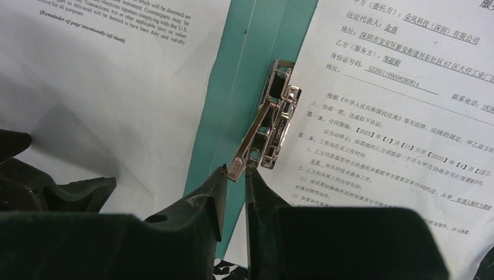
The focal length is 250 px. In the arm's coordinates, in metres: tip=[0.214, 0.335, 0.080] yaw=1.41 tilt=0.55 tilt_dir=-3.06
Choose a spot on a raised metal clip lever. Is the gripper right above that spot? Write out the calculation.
Raised metal clip lever: at (259, 134)
Where the gripper would land: (241, 154)
Offset right in the picture ≈ 0.011 m
Offset up in the picture ≈ 0.008 m
Picture right, in the arm's axes = (cos(yaw), sin(yaw)) = (cos(1.41), sin(1.41)) = (0.160, 0.987)
Picture up, in the arm's axes = (-sin(yaw), cos(yaw)) = (-0.987, 0.160)
Move = offset right · picture right + offset up · picture up = 0.011 · (0.160, 0.987) + 0.008 · (-0.987, 0.160) = (-0.006, 0.012) m
Goal = tip + move = (0.214, 0.335) + (-0.006, 0.012) = (0.208, 0.347) m
Length of the move = √((-0.006)² + 0.012²) = 0.013 m
Lined up (within 0.02 m)? 0.013 < 0.02, so yes
